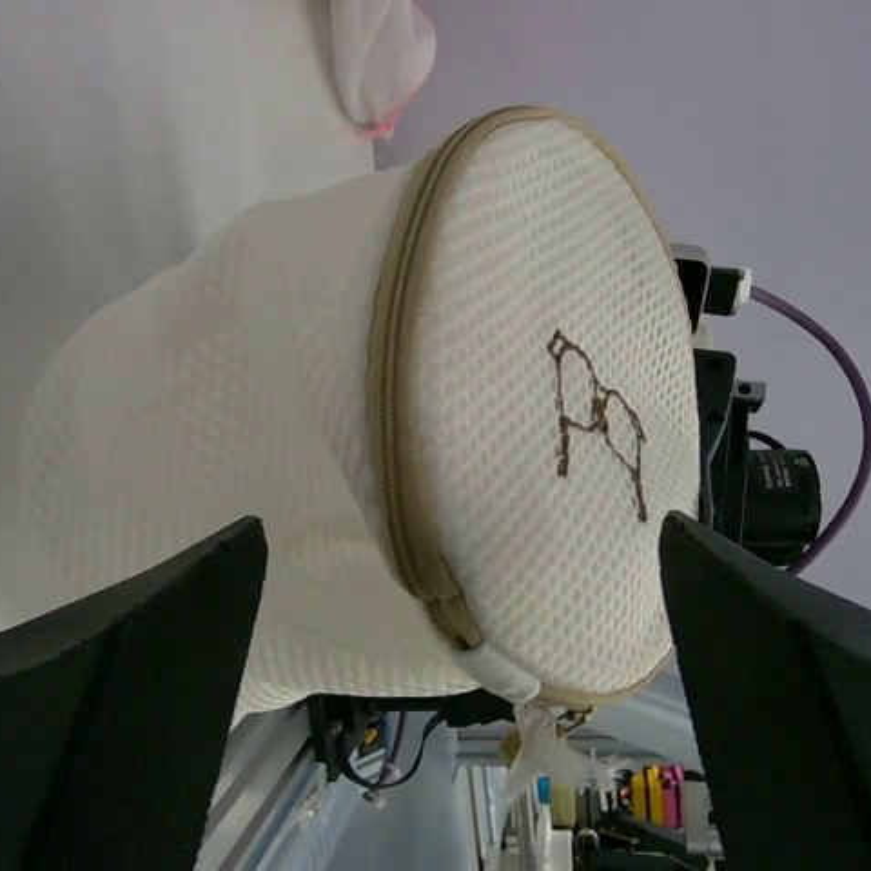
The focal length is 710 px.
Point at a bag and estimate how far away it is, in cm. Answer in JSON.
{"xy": [421, 363], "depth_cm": 14.4}
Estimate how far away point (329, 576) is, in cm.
17.8
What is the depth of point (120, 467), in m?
0.185
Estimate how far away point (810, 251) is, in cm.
72.0
